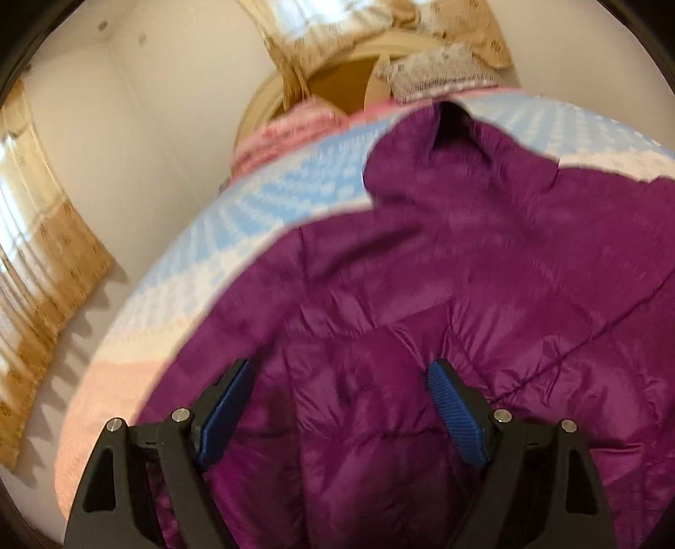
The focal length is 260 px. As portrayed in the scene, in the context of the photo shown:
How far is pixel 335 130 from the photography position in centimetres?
98.8

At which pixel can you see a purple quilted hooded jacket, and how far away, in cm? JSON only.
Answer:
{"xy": [484, 304], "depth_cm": 12.0}

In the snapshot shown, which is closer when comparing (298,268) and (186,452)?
(186,452)

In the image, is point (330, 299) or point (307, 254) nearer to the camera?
point (330, 299)

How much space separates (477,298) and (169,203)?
2137 mm

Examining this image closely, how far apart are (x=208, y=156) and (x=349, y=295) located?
201.5cm

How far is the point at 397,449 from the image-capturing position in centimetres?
8.9

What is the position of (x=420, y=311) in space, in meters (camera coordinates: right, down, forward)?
(0.043, 0.010, 0.134)

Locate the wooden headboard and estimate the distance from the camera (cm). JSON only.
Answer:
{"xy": [337, 85], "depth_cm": 117.1}

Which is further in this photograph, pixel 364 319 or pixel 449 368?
pixel 364 319

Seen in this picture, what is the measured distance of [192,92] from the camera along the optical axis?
1.22m

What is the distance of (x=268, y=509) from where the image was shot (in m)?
0.08

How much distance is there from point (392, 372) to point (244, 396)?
2.60 inches

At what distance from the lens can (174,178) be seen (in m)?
1.66

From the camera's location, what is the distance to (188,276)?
0.42m

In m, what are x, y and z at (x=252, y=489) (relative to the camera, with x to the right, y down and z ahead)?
(-0.041, 0.092, 0.091)

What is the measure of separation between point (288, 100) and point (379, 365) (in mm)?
1664

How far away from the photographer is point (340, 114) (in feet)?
4.28

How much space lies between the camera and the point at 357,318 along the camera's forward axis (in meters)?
0.14
